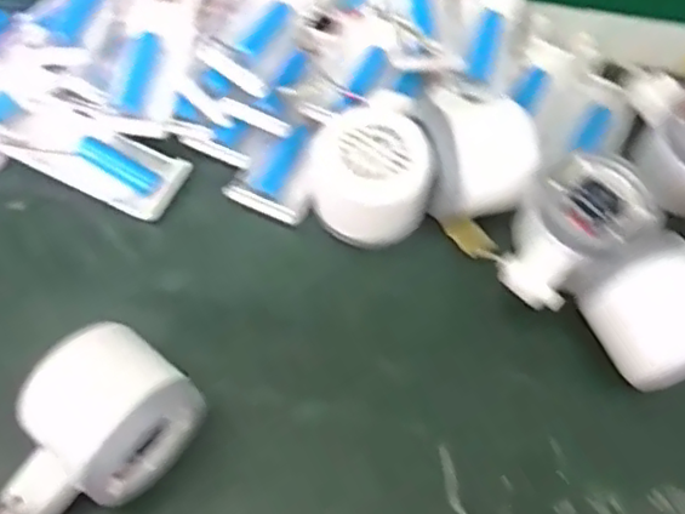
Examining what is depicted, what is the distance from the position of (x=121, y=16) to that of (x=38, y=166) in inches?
3.92

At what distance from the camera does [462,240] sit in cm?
39.3

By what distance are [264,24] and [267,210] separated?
4.21 inches

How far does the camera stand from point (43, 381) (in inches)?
12.06

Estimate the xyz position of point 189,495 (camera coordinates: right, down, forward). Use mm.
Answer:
(-69, 105, 336)

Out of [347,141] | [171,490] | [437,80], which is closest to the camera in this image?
[171,490]

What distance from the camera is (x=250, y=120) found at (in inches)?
15.61

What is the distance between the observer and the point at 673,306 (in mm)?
340

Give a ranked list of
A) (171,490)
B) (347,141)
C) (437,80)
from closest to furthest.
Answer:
(171,490)
(347,141)
(437,80)

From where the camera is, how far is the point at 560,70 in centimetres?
45.8

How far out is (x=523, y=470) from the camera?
0.349 meters

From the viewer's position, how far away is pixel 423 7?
0.441 meters

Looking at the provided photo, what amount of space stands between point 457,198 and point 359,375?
0.103 metres

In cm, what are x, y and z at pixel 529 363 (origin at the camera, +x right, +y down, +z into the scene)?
(9.4, 5.2, 37.4)

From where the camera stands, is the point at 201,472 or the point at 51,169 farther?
the point at 51,169

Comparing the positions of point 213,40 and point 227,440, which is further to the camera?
point 213,40

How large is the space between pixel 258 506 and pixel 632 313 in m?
0.194

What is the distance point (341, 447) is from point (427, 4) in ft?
0.872

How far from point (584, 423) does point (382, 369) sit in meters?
0.100

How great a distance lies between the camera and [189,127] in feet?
1.306

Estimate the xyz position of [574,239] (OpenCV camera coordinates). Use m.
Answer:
(0.114, -0.010, 0.361)

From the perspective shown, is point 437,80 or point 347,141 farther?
point 437,80

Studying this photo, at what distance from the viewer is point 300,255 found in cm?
39.0
